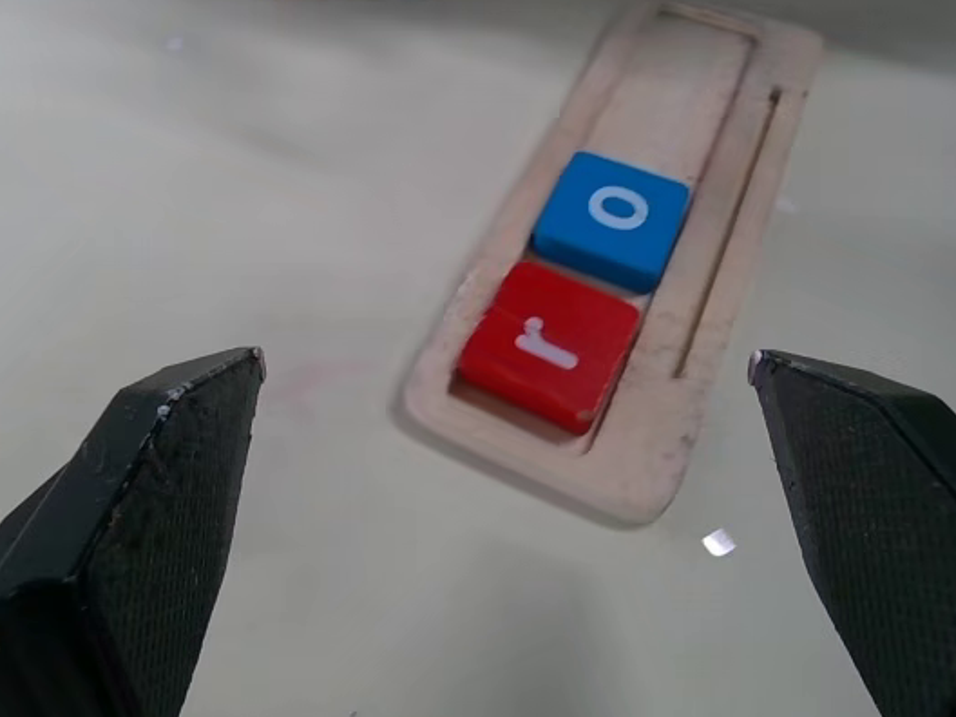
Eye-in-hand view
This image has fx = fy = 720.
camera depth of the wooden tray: 201 mm
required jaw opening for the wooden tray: 61 mm
